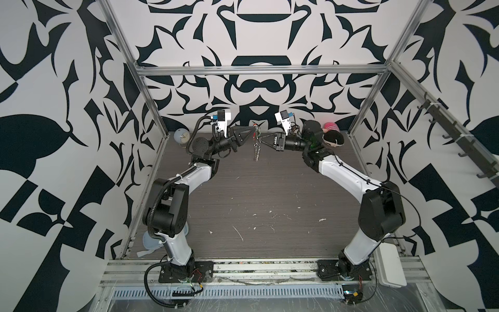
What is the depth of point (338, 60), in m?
0.959
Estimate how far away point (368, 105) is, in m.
1.110
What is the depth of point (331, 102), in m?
1.137
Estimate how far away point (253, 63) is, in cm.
95.8
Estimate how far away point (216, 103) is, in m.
1.141
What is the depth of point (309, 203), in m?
0.938
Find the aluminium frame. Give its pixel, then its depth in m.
(144, 70), 0.951 m
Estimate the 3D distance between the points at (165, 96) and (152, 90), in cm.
7.1
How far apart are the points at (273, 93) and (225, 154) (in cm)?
50.6
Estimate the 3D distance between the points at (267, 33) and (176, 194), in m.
0.758
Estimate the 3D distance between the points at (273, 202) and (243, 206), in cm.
14.7
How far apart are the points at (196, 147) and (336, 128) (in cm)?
88.8
